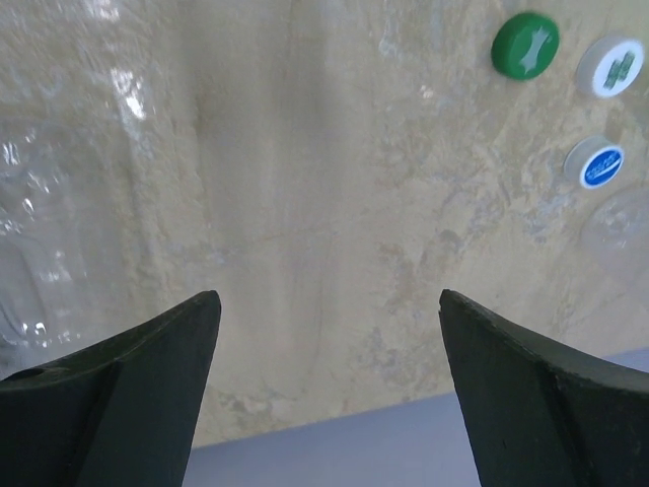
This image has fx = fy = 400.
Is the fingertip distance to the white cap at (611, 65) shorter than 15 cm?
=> No.
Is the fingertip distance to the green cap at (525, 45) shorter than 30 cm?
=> Yes.
